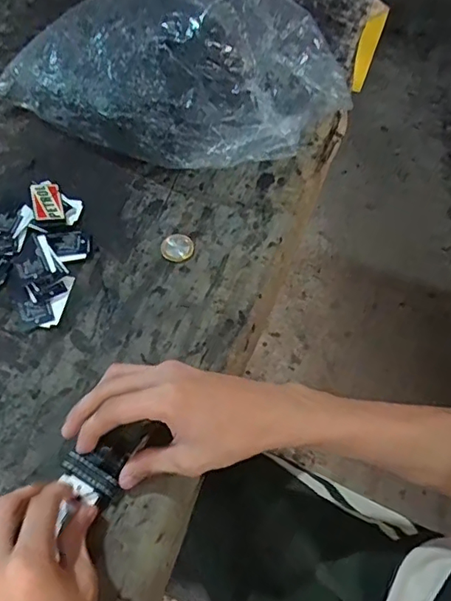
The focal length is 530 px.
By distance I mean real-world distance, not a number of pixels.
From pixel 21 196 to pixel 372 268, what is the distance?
3.491ft

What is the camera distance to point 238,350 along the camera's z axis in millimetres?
448

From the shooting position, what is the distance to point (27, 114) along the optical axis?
549 millimetres

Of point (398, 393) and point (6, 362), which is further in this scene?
point (398, 393)

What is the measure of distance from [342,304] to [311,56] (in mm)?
930

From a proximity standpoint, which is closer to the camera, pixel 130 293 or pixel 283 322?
pixel 130 293

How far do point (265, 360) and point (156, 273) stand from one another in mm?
846

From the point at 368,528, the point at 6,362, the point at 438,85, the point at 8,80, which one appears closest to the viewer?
the point at 6,362

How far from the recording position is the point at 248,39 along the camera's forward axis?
0.45m

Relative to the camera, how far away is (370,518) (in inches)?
19.89

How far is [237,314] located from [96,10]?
31.5cm

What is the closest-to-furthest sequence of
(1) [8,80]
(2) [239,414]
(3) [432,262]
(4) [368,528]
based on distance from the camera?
1. (2) [239,414]
2. (4) [368,528]
3. (1) [8,80]
4. (3) [432,262]

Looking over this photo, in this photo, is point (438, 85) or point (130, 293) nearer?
point (130, 293)

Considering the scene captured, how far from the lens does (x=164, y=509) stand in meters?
0.38

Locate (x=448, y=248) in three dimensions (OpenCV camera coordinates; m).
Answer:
(0.617, -0.144, 1.508)

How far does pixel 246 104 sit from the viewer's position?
46.3 cm

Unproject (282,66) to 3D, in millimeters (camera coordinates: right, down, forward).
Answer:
(52, -216, 502)

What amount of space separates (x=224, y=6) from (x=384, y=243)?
110.2cm

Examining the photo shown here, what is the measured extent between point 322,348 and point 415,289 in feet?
1.01

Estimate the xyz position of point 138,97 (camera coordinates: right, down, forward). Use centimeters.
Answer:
(-7.5, -17.3, 45.9)

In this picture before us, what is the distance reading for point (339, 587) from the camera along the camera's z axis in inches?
16.62

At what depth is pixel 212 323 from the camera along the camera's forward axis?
448 mm

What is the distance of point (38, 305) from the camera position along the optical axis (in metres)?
0.45
